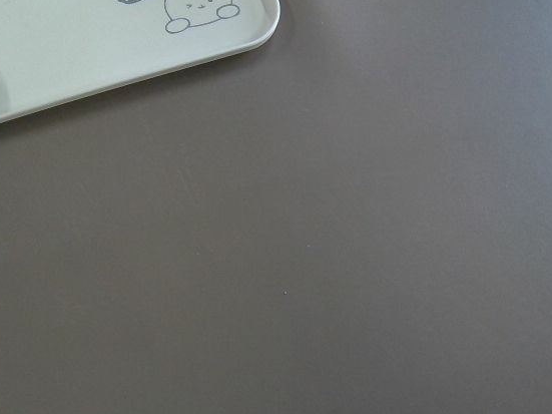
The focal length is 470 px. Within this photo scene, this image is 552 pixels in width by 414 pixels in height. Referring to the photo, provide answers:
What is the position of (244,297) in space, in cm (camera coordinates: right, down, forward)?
(-2.1, 6.2, 32.1)

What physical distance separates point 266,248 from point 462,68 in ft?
0.697

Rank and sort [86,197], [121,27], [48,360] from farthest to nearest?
[121,27] → [86,197] → [48,360]

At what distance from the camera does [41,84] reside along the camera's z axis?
35.0 centimetres

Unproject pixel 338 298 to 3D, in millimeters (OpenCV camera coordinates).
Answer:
(43, 64, 323)

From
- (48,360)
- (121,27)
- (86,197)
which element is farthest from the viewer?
(121,27)

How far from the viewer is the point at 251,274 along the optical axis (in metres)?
0.325

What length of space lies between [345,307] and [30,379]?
0.212m

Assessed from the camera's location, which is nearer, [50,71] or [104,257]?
[104,257]

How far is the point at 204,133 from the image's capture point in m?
0.348

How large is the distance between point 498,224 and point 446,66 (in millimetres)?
131

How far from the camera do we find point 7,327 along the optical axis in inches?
12.22

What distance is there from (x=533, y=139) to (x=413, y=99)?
0.099 metres

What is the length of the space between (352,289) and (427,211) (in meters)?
0.081

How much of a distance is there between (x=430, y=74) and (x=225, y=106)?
0.163 m

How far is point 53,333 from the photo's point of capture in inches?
12.22

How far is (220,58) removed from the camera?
364 mm

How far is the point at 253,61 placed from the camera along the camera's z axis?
0.364m

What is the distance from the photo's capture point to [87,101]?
35.1 cm

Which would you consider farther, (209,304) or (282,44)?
(282,44)

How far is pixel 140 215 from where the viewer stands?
1.088 feet

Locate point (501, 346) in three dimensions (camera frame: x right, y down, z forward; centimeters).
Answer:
(15.8, 9.7, 31.9)
